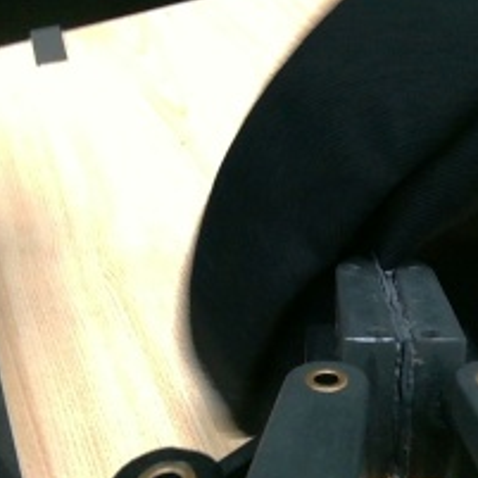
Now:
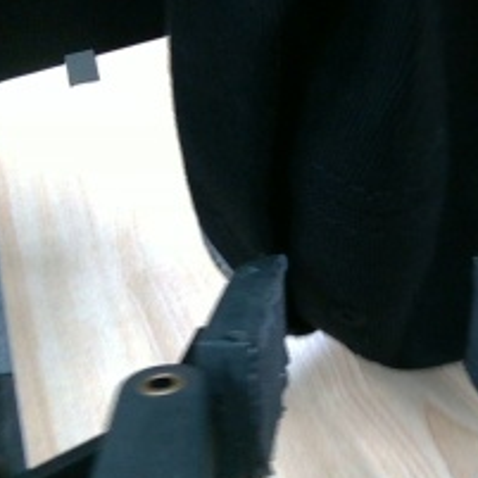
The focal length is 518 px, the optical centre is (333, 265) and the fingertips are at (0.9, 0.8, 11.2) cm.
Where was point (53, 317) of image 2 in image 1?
[31, 307]
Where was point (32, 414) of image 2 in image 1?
[16, 399]
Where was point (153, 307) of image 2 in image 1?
[130, 297]
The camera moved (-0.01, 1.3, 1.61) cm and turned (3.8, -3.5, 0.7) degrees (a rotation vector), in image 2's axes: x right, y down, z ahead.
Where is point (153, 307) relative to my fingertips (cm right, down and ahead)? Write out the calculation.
Same point in image 1: (130, 297)
Lens distortion: small
Without the rotation = (130, 297) rotated by (-3.8, 3.5, -0.7) degrees = (165, 333)
Shift in y = 333 - 307 = 26 px
Pixels from centre = 333 - 265 = 68 px
Depth = (focal length * move down - pixels from centre * move ahead) / shift = (518 * 1.3 - 68 * 1.61) / 26 = (673.4 - 109.48) / 26 = 563.92 / 26 = 21.7 cm
Right of the camera = (x - centre x) * depth / focal length = (153 - 333) * 21.7 / 518 = -7.5 cm
Down from the camera = (y - centre y) * depth / focal length = (307 - 265) * 21.7 / 518 = 1.8 cm
From the fingertips = (right, down, depth) - fingertips = (-7.5, 1.8, 21.7) - (0.9, 0.8, 11.2) = (-8.4, 1.0, 10.5) cm
Between the fingers? no
